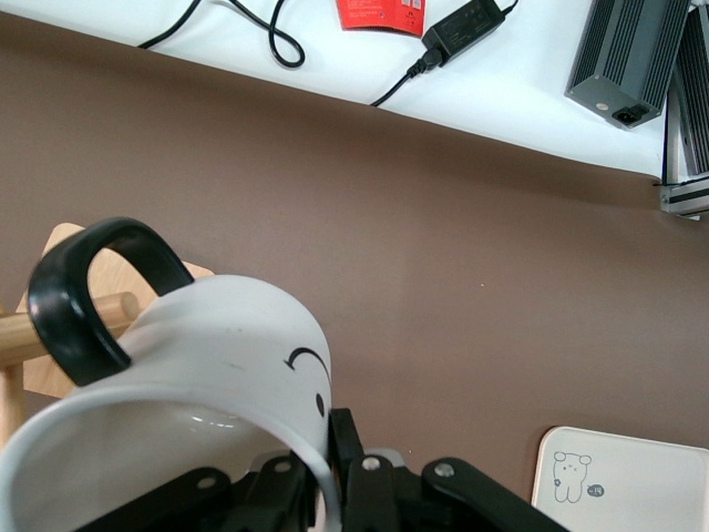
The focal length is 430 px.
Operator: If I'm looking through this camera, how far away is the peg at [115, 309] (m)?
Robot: approx. 0.131 metres
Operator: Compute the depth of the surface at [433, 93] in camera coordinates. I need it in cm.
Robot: approx. 55.9 centimetres
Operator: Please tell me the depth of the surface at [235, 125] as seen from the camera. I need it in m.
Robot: approx. 0.479 metres
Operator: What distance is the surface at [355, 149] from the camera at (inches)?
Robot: approx. 20.3 inches
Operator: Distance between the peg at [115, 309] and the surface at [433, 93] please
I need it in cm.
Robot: approx. 52.2 centimetres
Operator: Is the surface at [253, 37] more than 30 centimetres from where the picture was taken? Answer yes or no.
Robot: yes
